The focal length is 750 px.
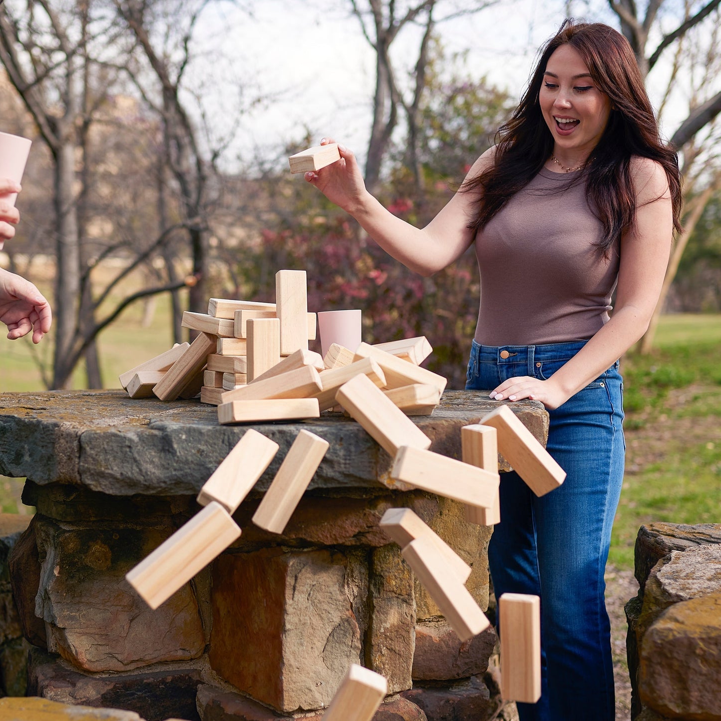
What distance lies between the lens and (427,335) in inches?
234

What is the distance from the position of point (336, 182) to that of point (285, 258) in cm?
496

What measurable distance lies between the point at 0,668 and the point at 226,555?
1.16m

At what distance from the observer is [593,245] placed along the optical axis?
84.4 inches

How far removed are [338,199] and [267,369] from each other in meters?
0.61

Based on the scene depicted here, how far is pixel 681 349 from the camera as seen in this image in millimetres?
11900

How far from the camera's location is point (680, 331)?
16190 mm

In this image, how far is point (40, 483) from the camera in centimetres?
184

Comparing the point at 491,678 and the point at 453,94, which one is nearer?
the point at 491,678

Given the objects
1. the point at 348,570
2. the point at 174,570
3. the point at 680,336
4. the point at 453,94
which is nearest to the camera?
the point at 174,570

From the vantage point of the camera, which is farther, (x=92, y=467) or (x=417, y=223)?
(x=417, y=223)

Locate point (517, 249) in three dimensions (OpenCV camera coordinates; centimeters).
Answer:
(46, -33, 224)

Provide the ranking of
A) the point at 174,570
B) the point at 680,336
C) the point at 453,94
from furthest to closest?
the point at 680,336, the point at 453,94, the point at 174,570

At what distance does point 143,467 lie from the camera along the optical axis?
1.75m

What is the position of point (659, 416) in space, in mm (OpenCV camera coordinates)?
(3280, 611, 8267)

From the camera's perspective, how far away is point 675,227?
2272 millimetres

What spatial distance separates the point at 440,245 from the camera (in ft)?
7.88

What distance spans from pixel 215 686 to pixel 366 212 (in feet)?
4.83

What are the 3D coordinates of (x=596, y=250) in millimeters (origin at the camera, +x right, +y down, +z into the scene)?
(672, -314, 2145)

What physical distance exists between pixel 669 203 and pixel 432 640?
148 cm

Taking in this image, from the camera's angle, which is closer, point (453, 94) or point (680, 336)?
point (453, 94)

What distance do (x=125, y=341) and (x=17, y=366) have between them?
401cm

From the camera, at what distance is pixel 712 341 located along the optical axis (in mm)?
12541
